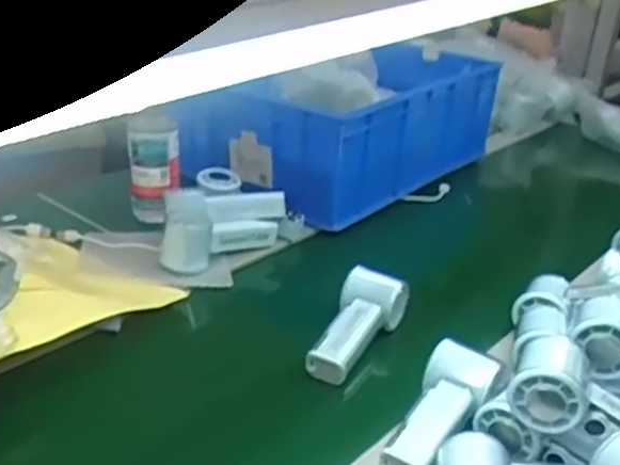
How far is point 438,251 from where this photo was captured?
117.8 centimetres

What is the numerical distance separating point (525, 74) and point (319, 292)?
2.752ft

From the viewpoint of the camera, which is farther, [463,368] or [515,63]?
[515,63]

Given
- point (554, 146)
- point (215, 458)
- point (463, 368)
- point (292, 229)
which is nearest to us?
point (463, 368)

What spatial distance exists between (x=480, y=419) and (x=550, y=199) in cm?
118.7

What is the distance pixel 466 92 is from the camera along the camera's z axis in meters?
1.246

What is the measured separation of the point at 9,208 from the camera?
110.8 cm

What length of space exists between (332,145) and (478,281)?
0.410 meters

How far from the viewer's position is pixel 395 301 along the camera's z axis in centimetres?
79.3

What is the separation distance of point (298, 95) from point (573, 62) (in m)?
0.874

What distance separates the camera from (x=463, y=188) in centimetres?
120.7

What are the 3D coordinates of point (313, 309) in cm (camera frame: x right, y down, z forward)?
(0.4, 10.4, 100.5)

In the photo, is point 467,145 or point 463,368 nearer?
point 463,368

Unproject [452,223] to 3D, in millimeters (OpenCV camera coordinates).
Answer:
(227, -14, 1187)

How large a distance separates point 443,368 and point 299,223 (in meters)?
0.359

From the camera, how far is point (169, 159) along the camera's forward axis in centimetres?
98.0

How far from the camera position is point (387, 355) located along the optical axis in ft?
2.725

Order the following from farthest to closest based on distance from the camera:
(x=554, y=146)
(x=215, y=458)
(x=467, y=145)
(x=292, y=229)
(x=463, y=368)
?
(x=554, y=146)
(x=467, y=145)
(x=292, y=229)
(x=215, y=458)
(x=463, y=368)

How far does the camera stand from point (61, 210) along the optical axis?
3.680ft

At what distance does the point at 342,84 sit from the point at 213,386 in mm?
546

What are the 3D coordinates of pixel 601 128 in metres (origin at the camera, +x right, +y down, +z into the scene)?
(0.608, -0.217, 1.557)

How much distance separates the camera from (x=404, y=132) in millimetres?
1086

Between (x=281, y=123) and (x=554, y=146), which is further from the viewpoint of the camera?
(x=554, y=146)
